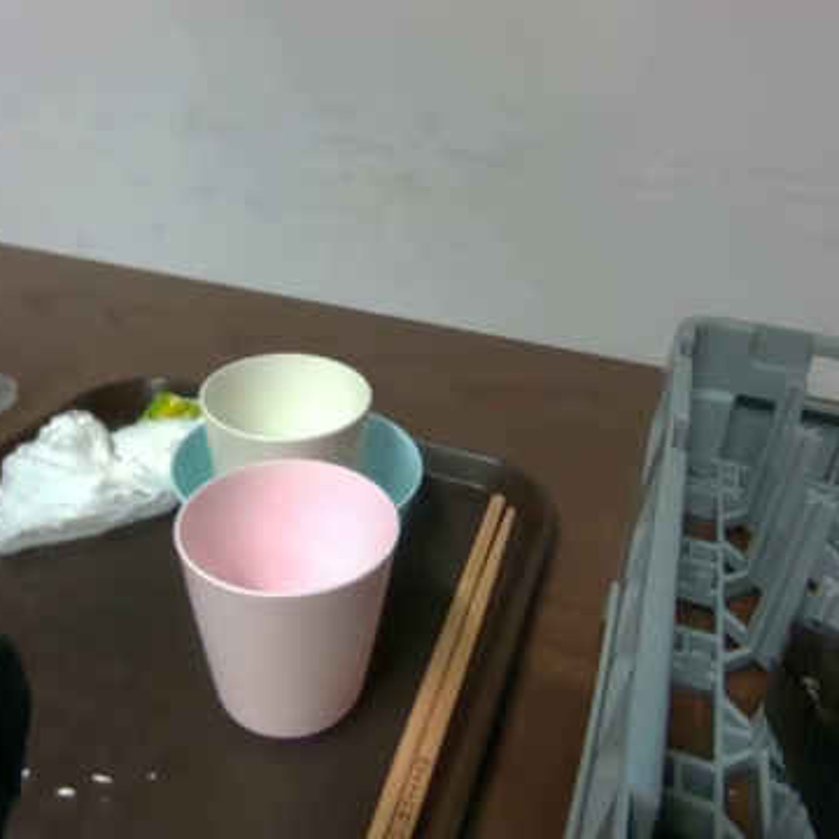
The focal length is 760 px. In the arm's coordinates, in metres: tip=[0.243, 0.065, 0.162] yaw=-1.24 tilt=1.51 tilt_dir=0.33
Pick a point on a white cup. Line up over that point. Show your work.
White cup: pixel (287, 399)
Spot straight below the gripper: below the image
Offset right in the image ≈ -0.047 m
Offset up in the image ≈ 0.251 m
Image right, in the arm's axes = (cos(yaw), sin(yaw)) = (cos(-1.24), sin(-1.24)) = (0.325, -0.946)
Image up, in the arm's axes = (-sin(yaw), cos(yaw)) = (0.946, 0.325)
Move = offset right × image right + offset up × image up = -0.047 × (0.325, -0.946) + 0.251 × (0.946, 0.325) = (0.222, 0.126) m
Target = tip + move = (0.243, 0.065) + (0.222, 0.126) = (0.465, 0.191) m
Length of the move = √(0.222² + 0.126²) = 0.255 m
Lined up before the move (within 0.02 m)? 0.255 ≥ 0.02, so no
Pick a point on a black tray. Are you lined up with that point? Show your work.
Black tray: pixel (85, 597)
Spot straight below the gripper: below the image
Offset right in the image ≈ -0.133 m
Offset up in the image ≈ 0.194 m
Image right, in the arm's axes = (cos(yaw), sin(yaw)) = (cos(-1.24), sin(-1.24)) = (0.325, -0.946)
Image up, in the arm's axes = (-sin(yaw), cos(yaw)) = (0.946, 0.325)
Move = offset right × image right + offset up × image up = -0.133 × (0.325, -0.946) + 0.194 × (0.946, 0.325) = (0.140, 0.189) m
Target = tip + move = (0.243, 0.065) + (0.140, 0.189) = (0.383, 0.254) m
Length of the move = √(0.140² + 0.189²) = 0.235 m
Lined up (within 0.02 m)? 0.235 ≥ 0.02, so no
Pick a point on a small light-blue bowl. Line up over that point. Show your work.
Small light-blue bowl: pixel (390, 453)
Spot straight below the gripper: below the image
Offset right in the image ≈ 0.003 m
Offset up in the image ≈ 0.259 m
Image right, in the arm's axes = (cos(yaw), sin(yaw)) = (cos(-1.24), sin(-1.24)) = (0.325, -0.946)
Image up, in the arm's axes = (-sin(yaw), cos(yaw)) = (0.946, 0.325)
Move = offset right × image right + offset up × image up = 0.003 × (0.325, -0.946) + 0.259 × (0.946, 0.325) = (0.246, 0.081) m
Target = tip + move = (0.243, 0.065) + (0.246, 0.081) = (0.489, 0.146) m
Length of the move = √(0.246² + 0.081²) = 0.259 m
Lined up before the move (within 0.02 m)? 0.259 ≥ 0.02, so no
